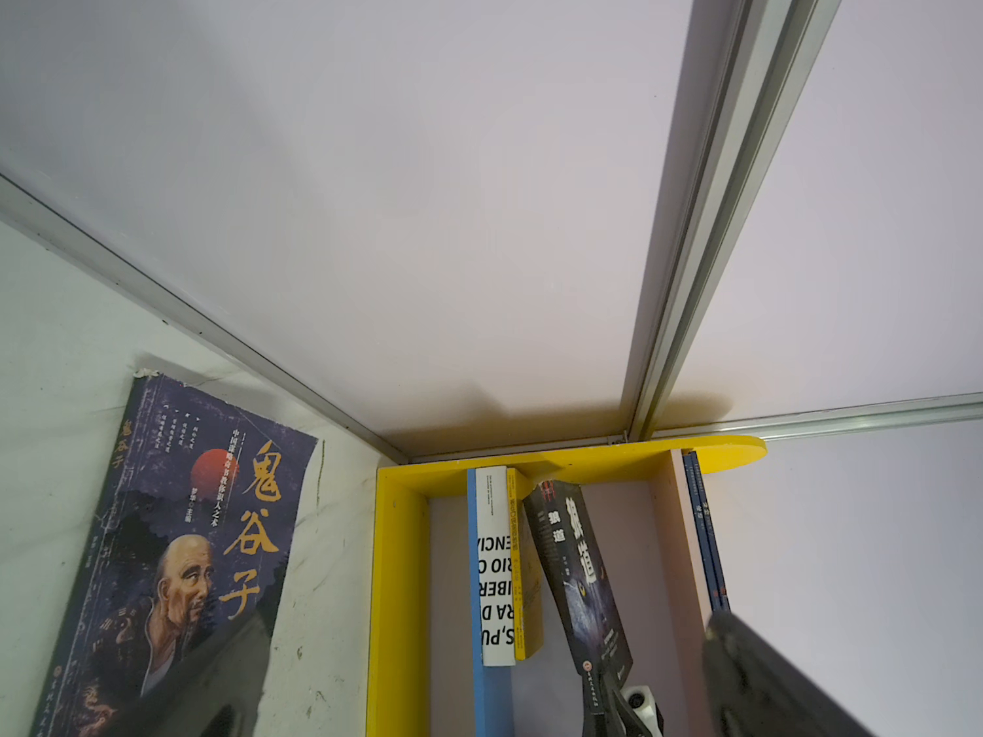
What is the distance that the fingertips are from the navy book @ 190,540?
30.0 cm
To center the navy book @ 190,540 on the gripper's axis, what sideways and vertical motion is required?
left 20.4 cm, down 14.0 cm
